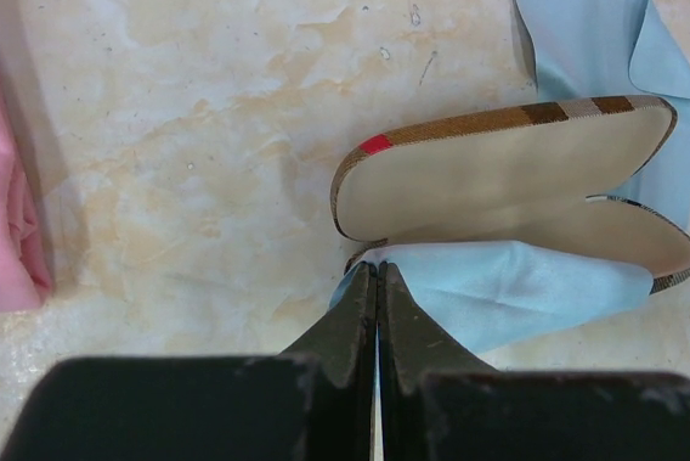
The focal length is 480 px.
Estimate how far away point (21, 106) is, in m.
0.18
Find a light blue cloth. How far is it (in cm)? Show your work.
Pixel: (504, 292)
Edge pixels: (506, 241), (510, 340)
Size in the image = sqrt((510 - 506)^2 + (340 - 241)^2) = 99 px
Actual size ≈ 3.8 cm
Depth = focal length * actual size / size in the image = 480 * 3.8 / 99 = 18.4 cm
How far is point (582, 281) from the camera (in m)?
0.18
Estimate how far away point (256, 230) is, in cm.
20.7
